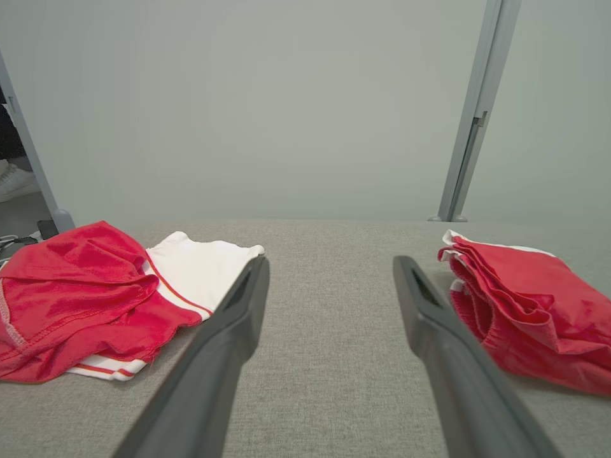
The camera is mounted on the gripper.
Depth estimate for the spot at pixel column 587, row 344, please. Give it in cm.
19cm.
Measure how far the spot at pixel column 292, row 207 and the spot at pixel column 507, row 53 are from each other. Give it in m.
About 0.58m apart.
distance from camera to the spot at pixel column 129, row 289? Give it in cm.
The camera is 31cm from the spot at pixel column 129, row 289.
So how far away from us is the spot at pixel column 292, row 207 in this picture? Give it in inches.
Its depth is about 32in.
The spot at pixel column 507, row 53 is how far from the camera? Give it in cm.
It's roughly 61cm from the lens.
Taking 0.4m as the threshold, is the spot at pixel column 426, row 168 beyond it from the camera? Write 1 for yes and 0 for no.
1
